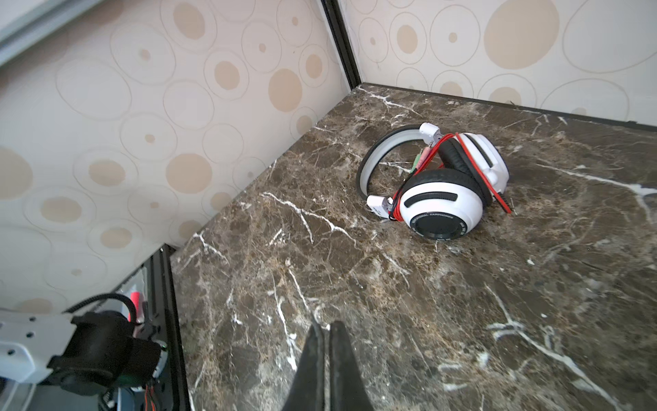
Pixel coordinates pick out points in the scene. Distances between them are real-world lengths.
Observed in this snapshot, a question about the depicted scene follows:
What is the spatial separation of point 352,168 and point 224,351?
389 mm

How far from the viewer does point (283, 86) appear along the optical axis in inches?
25.55

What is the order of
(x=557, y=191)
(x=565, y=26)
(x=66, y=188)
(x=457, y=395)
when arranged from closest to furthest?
(x=457, y=395) < (x=557, y=191) < (x=565, y=26) < (x=66, y=188)

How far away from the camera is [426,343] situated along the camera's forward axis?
0.271 metres

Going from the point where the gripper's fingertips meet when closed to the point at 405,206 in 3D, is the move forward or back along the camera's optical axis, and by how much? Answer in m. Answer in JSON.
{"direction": "forward", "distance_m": 0.211}

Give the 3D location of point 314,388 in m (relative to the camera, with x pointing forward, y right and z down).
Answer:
(0.061, -0.004, 0.046)

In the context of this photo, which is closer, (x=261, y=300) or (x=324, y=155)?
(x=261, y=300)

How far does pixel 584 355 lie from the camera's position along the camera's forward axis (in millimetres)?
216

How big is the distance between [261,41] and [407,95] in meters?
0.385

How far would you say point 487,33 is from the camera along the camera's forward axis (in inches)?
16.06

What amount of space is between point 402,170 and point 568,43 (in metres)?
0.288

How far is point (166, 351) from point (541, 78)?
0.784 metres

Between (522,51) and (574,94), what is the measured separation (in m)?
0.104

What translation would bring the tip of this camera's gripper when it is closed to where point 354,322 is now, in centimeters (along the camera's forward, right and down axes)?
(22.2, 3.8, 10.3)

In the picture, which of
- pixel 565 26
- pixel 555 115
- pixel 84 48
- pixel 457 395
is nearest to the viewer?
pixel 457 395

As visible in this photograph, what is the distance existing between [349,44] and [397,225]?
56.2cm

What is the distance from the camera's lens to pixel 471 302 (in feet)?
0.903

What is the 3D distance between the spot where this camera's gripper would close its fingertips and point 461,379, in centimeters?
23.7

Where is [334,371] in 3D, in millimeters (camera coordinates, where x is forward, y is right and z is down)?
(68, 2, 47)

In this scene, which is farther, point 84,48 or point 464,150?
point 84,48

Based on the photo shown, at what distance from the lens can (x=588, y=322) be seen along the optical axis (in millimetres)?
227

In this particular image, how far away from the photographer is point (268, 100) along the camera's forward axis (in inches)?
25.29

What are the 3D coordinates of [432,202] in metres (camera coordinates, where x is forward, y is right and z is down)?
(0.273, 0.123, -0.001)

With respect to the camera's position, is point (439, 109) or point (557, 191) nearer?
point (557, 191)

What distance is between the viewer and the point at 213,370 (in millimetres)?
362

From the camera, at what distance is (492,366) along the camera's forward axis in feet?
0.775

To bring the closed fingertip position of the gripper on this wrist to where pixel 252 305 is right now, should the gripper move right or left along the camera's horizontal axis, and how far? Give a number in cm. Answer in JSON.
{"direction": "left", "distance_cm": 13.0}
